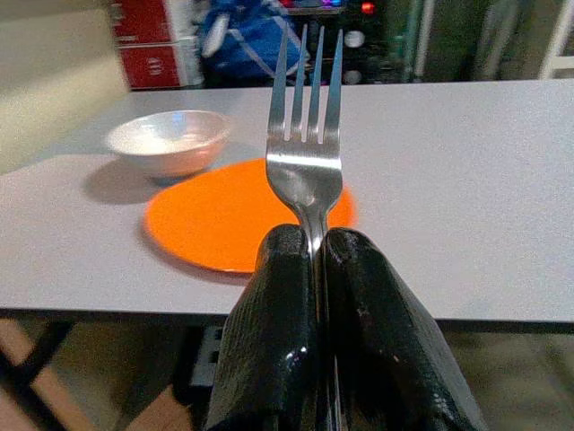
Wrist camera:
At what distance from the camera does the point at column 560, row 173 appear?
Roughly 43.2 cm.
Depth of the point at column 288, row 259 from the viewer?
About 7.4 cm.
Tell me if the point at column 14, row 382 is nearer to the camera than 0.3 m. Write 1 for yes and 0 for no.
0
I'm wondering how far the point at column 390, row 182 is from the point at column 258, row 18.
~69.9 cm
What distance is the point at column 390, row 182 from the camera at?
Roughly 43.6 cm from the viewpoint.
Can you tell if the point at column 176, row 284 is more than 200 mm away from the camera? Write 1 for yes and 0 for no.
1
